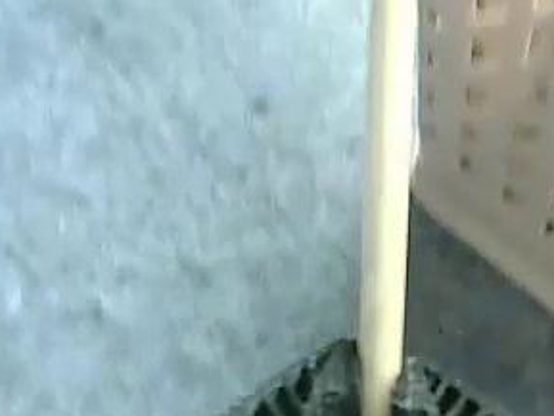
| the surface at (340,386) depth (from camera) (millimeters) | 116 |
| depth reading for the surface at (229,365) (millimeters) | 260 |
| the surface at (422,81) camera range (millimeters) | 232 |
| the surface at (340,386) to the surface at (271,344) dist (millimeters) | 147 |
